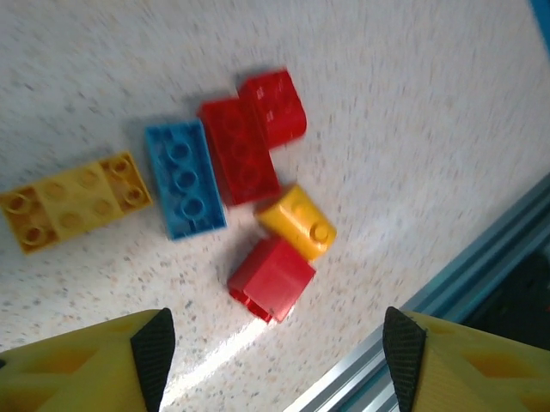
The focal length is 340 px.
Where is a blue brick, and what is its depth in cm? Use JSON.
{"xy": [185, 190], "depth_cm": 18.5}
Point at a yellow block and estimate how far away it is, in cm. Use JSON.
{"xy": [296, 221], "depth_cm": 20.5}
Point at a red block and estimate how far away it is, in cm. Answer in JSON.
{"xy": [271, 279], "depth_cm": 19.2}
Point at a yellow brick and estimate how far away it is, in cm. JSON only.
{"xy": [73, 199], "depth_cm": 16.4}
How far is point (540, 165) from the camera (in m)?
0.36
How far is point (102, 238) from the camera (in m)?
0.19
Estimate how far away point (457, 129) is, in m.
0.31
